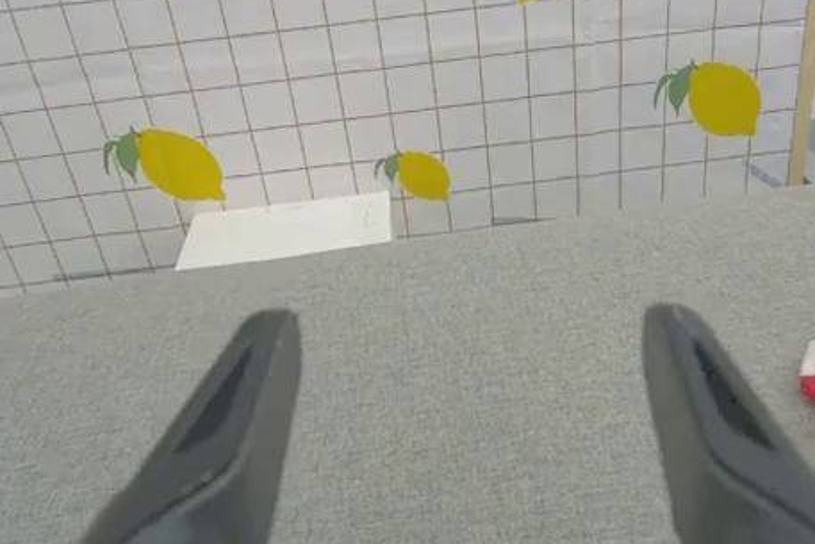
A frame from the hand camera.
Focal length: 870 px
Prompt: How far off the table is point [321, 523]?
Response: 0.0 cm.

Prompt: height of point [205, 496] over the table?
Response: 16.3 cm.

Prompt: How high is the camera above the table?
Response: 21.7 cm.

